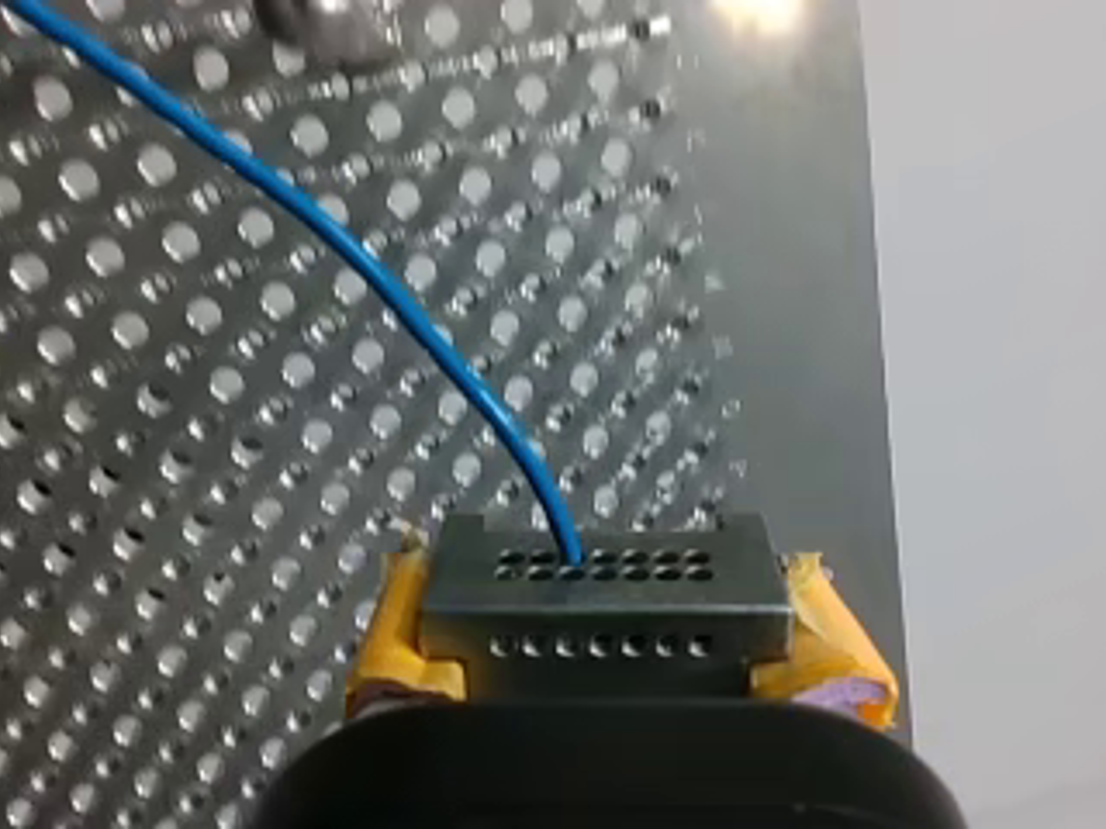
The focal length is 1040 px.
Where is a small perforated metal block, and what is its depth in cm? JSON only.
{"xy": [648, 623], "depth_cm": 11.3}
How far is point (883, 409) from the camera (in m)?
0.326
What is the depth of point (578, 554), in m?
0.122
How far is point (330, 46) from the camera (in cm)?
26.8
